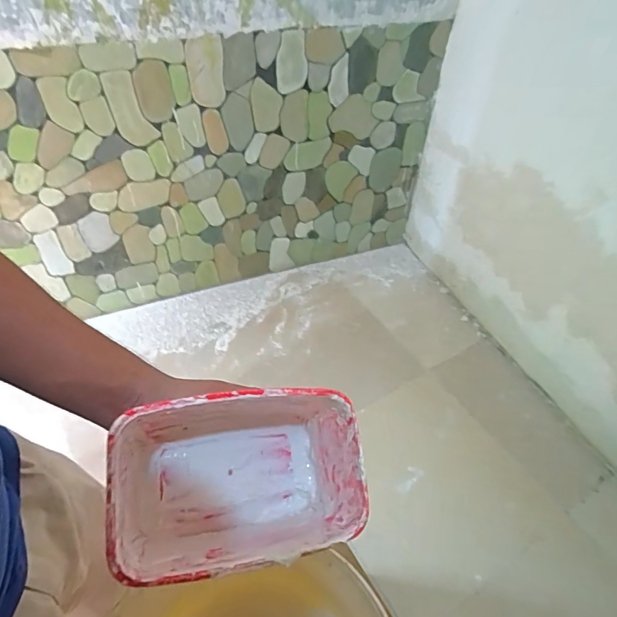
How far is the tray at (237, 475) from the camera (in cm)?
30.4
